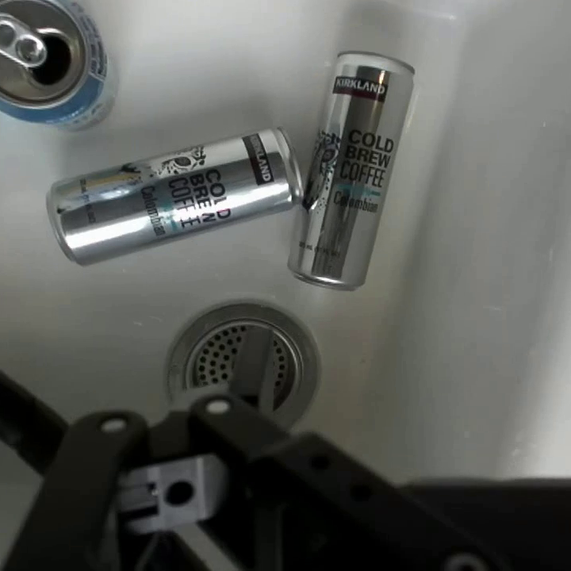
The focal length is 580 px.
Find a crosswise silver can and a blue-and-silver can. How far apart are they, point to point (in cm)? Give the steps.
Crosswise silver can: pixel (373, 78), depth ≈ 38.1 cm
Blue-and-silver can: pixel (35, 54), depth ≈ 28.6 cm
Gap in the image plane ≈ 17.7 cm
Depth gap = 38.1 − 28.6 = 9.5 cm
Total distance = √(gap in the image plane² + depth gap²) = √(17.7² + 9.5²) = 20.1 cm
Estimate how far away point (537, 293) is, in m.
0.318
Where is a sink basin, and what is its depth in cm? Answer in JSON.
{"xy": [563, 82], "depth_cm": 32.2}
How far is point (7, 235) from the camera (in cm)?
39.8
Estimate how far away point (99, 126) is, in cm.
39.8
